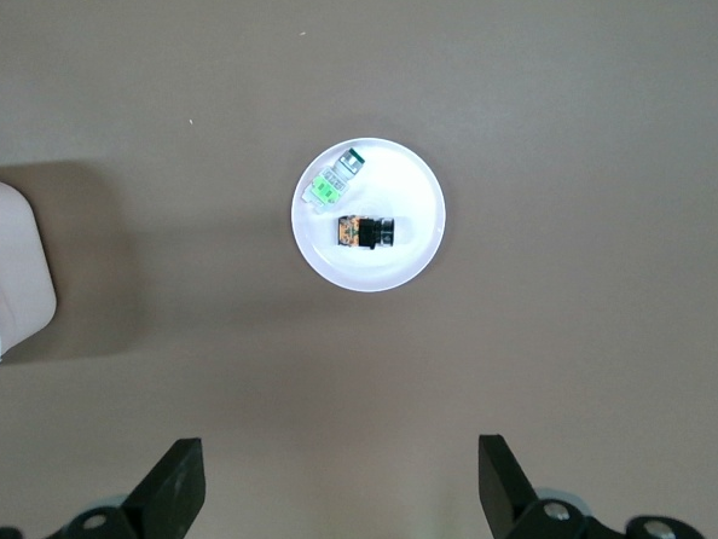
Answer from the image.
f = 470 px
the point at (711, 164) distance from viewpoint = 21 in
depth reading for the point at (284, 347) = 25 in
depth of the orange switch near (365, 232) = 22 in
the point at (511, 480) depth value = 5 in
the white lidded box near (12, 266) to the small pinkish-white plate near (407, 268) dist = 18 in
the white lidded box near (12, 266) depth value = 21 in
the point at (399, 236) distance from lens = 23 in
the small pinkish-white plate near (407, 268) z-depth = 23 in
